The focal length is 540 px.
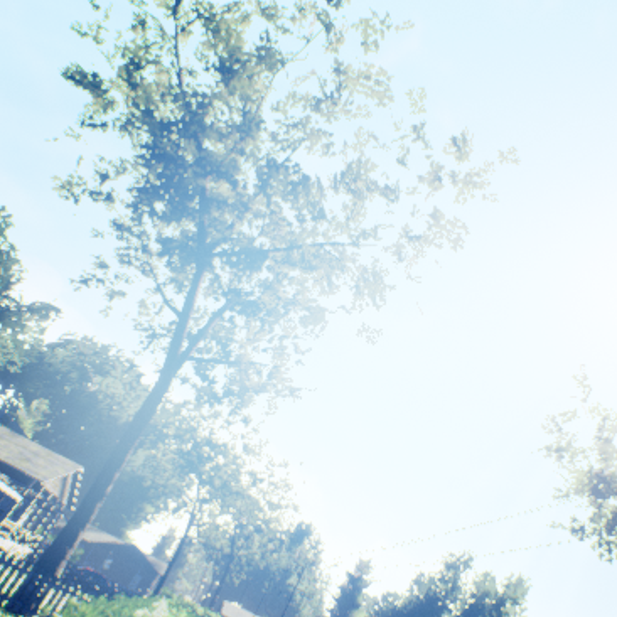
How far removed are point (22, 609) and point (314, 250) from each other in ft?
45.9

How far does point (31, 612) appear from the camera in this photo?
16042 mm

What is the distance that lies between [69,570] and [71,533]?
27484 millimetres

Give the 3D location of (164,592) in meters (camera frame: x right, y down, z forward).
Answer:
(-19.39, 39.53, 74.22)

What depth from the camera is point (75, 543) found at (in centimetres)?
1747

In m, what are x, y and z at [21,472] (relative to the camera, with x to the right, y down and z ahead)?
(-16.68, 9.90, 33.35)

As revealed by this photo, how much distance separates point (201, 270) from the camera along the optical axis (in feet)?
71.0

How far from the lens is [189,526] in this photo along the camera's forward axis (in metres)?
61.0

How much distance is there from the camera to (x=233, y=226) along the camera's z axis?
21865 millimetres

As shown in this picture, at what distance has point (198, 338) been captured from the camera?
22.5 metres

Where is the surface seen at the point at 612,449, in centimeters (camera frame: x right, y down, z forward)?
(1477, 679, 2399)

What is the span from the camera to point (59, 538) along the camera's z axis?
685 inches

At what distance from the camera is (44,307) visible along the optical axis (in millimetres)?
74123

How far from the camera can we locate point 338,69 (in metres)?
19.0
